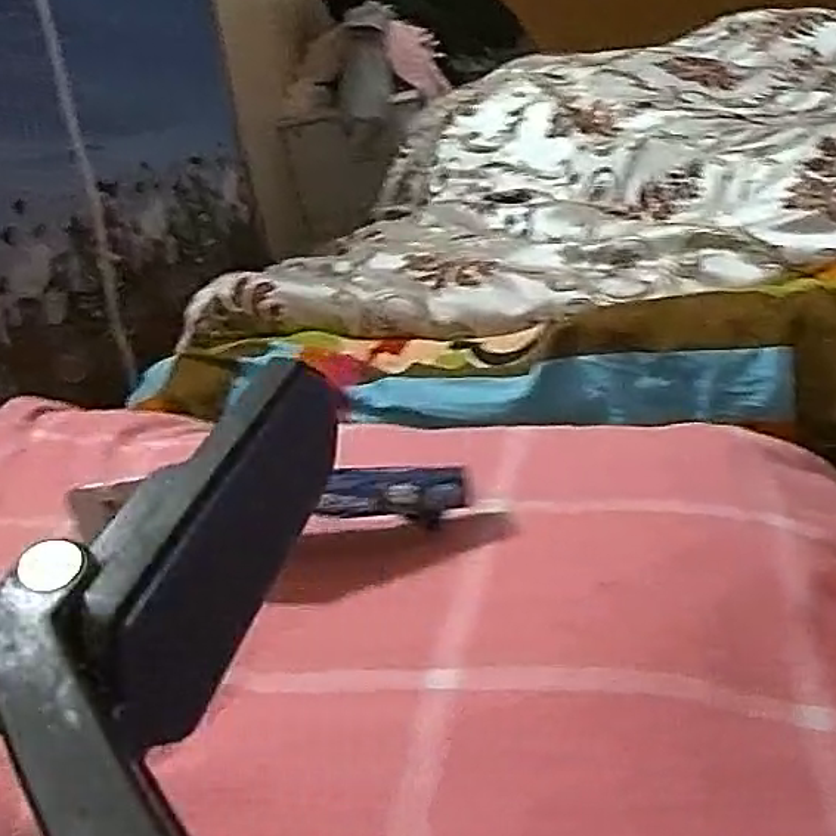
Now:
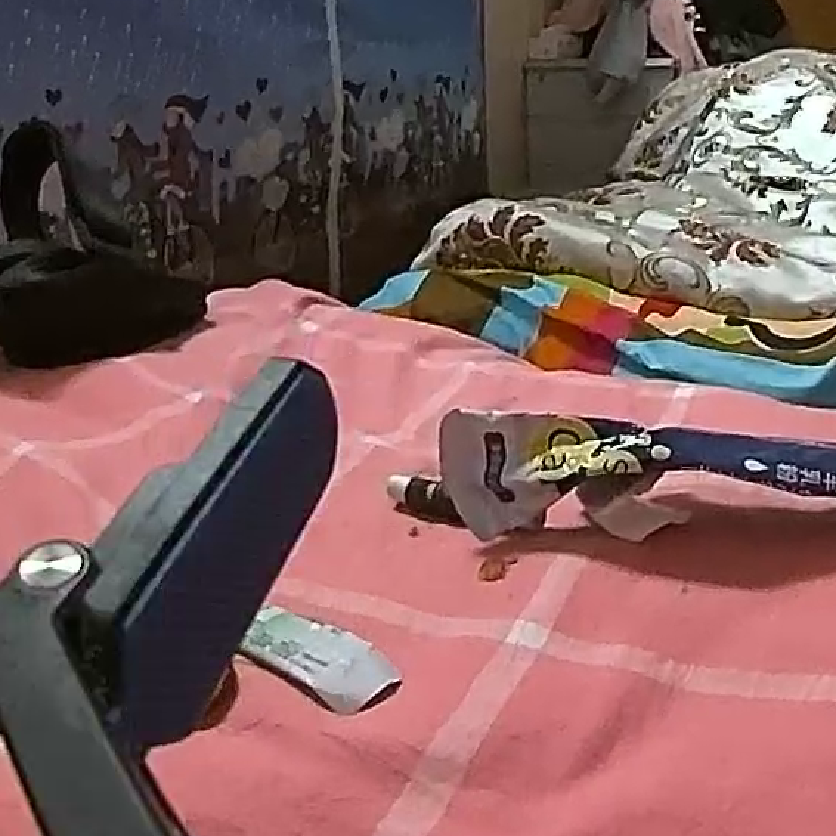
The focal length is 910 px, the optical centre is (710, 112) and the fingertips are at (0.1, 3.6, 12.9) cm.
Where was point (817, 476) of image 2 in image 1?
[348, 506]
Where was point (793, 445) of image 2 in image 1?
[382, 472]
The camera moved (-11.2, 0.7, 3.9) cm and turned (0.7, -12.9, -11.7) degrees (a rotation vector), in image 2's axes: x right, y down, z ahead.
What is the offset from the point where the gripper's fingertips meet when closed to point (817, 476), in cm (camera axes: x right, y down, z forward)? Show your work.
Same point in image 1: (348, 506)
Lens distortion: too large to triangulate
Estimated depth ≈ 24.8 cm
Right of the camera ≈ 3.1 cm
Down from the camera ≈ 10.6 cm
Offset = (right, down, depth) − fingertips = (3.1, 10.6, 24.8) − (0.1, 3.6, 12.9) = (3.0, 7.0, 11.9) cm
Between the fingers? no
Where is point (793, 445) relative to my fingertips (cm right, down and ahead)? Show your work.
Same point in image 1: (382, 472)
Lens distortion: too large to triangulate
Estimated depth ≈ 26.1 cm
Right of the camera ≈ 2.5 cm
Down from the camera ≈ 10.1 cm
Offset = (right, down, depth) − fingertips = (2.5, 10.1, 26.1) − (0.1, 3.6, 12.9) = (2.4, 6.5, 13.2) cm
Between the fingers? no
